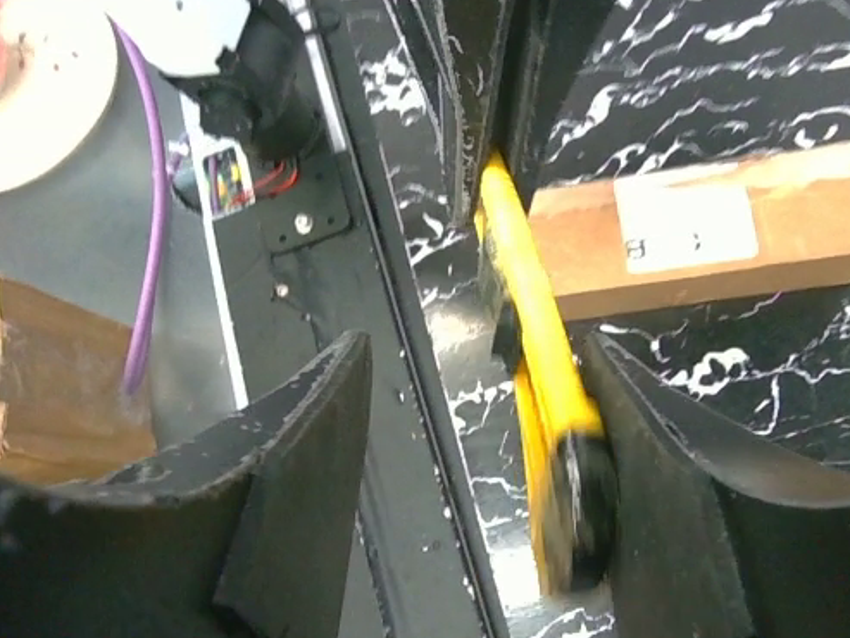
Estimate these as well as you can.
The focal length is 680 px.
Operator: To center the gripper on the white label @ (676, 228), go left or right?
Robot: right
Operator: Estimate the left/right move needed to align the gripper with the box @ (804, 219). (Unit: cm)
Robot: right 19.5 centimeters
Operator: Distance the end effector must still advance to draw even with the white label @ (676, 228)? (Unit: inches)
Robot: 7.8 inches
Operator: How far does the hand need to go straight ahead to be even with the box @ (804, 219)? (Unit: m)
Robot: 0.194 meters
